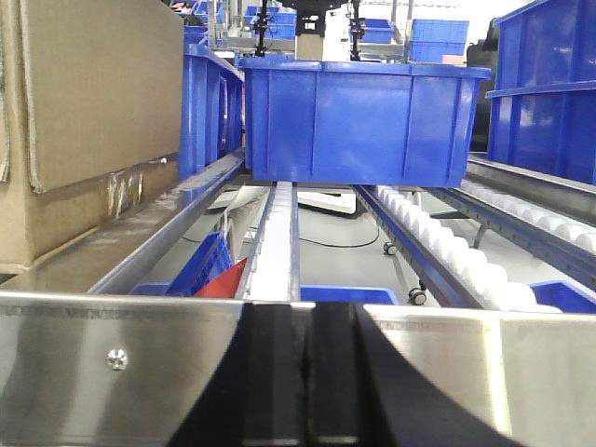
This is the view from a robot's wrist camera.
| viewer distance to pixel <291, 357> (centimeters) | 9.0 |
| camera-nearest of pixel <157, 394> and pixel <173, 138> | pixel <157, 394> |
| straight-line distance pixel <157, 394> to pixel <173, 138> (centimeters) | 44.3 |
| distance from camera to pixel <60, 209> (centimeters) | 30.2 |
